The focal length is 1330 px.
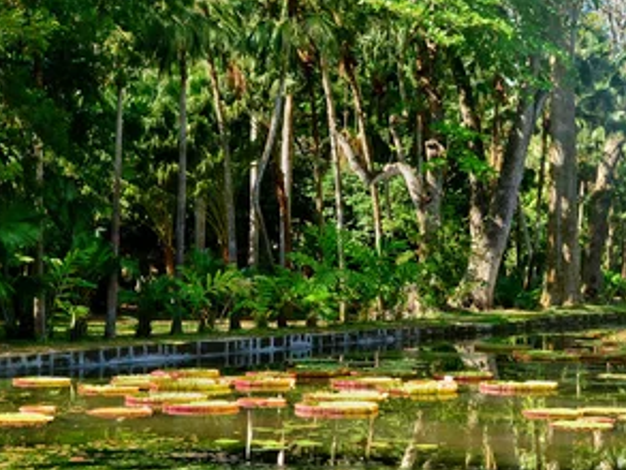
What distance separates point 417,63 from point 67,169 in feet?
38.5

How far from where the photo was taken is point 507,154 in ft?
108

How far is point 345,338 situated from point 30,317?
5.52 metres

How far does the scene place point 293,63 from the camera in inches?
1167

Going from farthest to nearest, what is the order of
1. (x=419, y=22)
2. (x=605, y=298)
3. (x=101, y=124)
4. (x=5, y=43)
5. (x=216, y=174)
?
1. (x=605, y=298)
2. (x=216, y=174)
3. (x=419, y=22)
4. (x=101, y=124)
5. (x=5, y=43)

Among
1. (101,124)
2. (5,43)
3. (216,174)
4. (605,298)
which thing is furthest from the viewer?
(605,298)

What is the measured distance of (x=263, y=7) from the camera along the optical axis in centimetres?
2672

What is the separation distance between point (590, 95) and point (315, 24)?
16.9m

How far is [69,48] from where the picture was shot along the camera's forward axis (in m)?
20.0

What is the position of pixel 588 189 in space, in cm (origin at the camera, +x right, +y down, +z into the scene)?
(1004, -168, 4804)

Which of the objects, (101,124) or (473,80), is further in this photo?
(473,80)

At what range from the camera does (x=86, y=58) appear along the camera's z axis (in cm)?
2021

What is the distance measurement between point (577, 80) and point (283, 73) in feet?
47.5

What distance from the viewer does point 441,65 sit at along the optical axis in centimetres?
3254

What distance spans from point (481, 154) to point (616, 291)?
12.6 m

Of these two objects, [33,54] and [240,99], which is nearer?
[33,54]

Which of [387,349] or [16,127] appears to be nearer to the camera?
[16,127]

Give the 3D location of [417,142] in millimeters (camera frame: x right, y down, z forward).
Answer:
(2493, -2211, 31593)

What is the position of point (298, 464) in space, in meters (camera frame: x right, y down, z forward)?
(-0.11, 1.65, 9.52)

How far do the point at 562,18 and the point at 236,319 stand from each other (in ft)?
44.6

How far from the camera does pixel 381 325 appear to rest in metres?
24.1

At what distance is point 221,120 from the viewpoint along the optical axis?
26826 mm

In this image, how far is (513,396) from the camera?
1464cm
